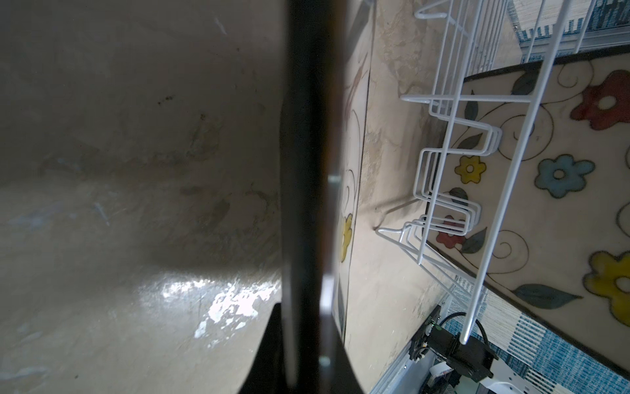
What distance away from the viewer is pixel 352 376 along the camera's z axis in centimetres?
6.1

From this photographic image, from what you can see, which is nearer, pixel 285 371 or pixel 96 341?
pixel 285 371

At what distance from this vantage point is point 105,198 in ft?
0.327

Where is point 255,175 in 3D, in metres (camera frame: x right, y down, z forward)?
(-0.031, -0.010, 0.148)

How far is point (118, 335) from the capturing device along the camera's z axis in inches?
4.61

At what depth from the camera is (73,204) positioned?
0.306 ft

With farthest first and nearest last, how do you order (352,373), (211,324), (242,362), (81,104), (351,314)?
(351,314) → (242,362) → (211,324) → (81,104) → (352,373)

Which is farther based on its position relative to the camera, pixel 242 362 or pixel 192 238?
pixel 242 362

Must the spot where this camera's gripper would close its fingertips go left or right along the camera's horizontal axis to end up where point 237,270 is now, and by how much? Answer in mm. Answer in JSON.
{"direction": "left", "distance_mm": 45}

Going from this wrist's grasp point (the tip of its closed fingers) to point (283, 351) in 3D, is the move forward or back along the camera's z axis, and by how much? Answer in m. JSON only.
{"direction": "back", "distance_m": 0.025}

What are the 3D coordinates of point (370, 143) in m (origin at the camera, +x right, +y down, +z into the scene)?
(0.071, -0.046, 0.231)

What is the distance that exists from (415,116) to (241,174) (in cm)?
24.5

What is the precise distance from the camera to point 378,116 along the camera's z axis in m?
0.228

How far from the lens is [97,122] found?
92 mm

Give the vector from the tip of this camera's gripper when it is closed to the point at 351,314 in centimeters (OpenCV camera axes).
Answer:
(6.8, 10.9, 20.9)

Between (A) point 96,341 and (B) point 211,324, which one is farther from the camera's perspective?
(B) point 211,324

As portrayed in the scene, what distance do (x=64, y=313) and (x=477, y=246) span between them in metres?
0.355

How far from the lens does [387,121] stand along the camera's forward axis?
0.242 m

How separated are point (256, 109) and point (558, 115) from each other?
0.270m

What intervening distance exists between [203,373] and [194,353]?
22mm

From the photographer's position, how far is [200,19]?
0.107 m

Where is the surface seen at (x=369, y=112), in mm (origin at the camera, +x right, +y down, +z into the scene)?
(66, -72, 217)

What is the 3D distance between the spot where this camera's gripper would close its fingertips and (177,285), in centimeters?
8.3

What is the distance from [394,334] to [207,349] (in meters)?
0.441

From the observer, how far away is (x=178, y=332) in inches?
5.47

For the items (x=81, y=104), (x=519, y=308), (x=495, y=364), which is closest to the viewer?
(x=81, y=104)

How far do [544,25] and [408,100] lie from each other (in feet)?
2.096
